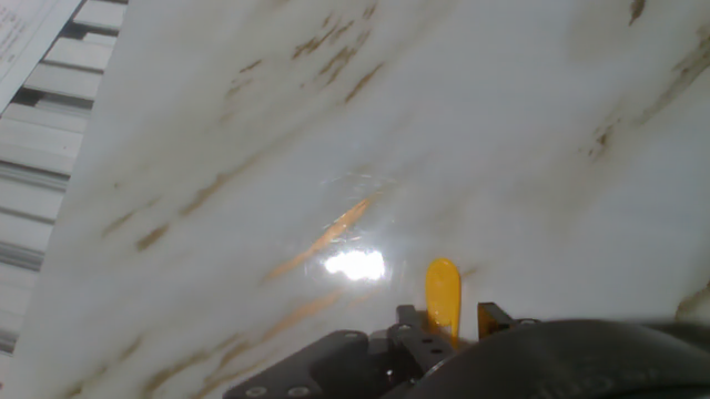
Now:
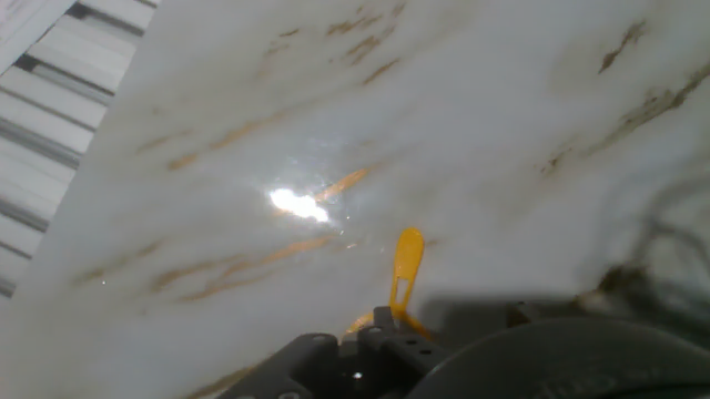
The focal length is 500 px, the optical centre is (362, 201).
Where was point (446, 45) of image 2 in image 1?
[433, 36]
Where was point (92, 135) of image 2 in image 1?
[51, 228]
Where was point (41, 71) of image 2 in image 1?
out of view
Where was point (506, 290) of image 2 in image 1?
[581, 315]
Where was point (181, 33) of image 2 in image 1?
[133, 94]
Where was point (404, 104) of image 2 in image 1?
[398, 114]
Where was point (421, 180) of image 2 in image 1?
[438, 197]
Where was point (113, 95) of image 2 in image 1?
[69, 179]
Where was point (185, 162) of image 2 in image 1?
[157, 236]
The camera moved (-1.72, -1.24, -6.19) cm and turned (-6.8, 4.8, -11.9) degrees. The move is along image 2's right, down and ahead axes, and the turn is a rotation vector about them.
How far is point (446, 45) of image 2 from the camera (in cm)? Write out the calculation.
Same point in image 1: (433, 36)
Lens distortion: small
Corrected for the turn = (433, 36) rotated by (6.8, -4.8, 11.9) degrees = (433, -15)
Disparity in y = -15 - 45 = -60 px
Pixels from centre = -15 - 201 = -216 px
Depth = (focal length * move down - pixels from centre * move ahead) / disparity = (500 * (-1.24) - (-216) * (-6.19)) / (-60) = (-620 - 1337.04) / (-60) = -1957.04 / (-60) = 32.6 cm
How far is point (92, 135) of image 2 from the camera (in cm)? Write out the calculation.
Same point in image 1: (51, 228)
Lens distortion: small
Corrected for the turn = (51, 228) rotated by (6.8, -4.8, 11.9) degrees = (-6, 95)
Disparity in x = -6 - 92 = -98 px
Pixels from centre = -6 - 362 = -368 px
Depth = (focal length * move right - pixels from centre * move ahead) / disparity = (500 * (-1.72) - (-368) * (-6.19)) / (-98) = (-860 - 2277.92) / (-98) = -3137.92 / (-98) = 32.0 cm
